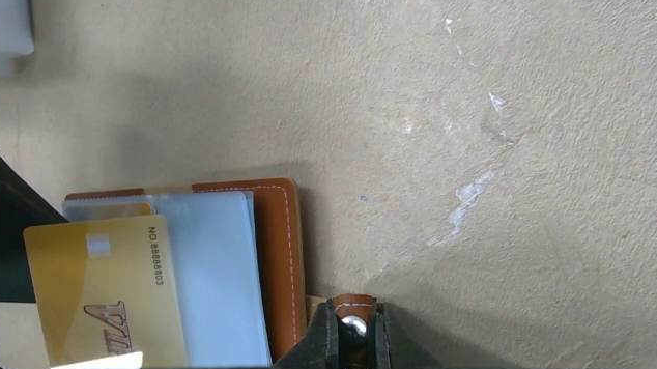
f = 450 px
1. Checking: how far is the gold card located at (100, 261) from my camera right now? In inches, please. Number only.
7.2
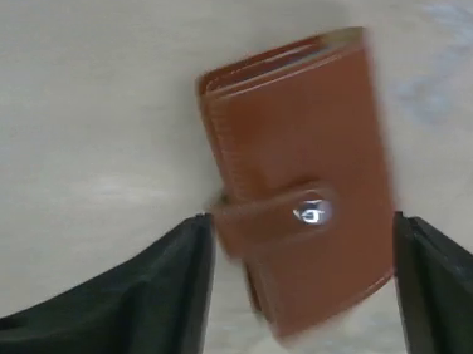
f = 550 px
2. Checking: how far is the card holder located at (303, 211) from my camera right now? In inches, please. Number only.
8.5
